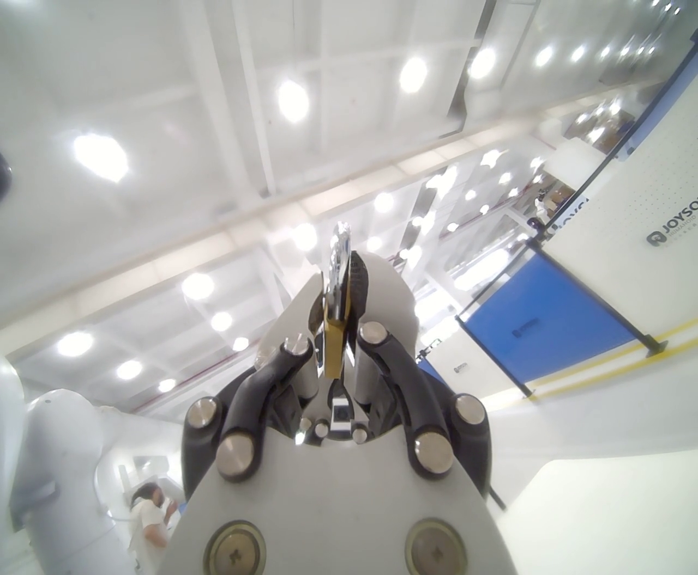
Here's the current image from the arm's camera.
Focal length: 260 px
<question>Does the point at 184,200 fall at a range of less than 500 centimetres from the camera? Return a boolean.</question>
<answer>true</answer>
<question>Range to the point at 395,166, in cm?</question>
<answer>about 437.6 centimetres</answer>
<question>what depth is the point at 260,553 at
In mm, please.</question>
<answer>about 49 millimetres</answer>
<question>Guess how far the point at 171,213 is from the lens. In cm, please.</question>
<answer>about 323.0 centimetres</answer>
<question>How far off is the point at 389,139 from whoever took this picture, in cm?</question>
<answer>about 425.8 centimetres</answer>
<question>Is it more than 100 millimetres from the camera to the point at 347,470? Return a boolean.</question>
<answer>false</answer>
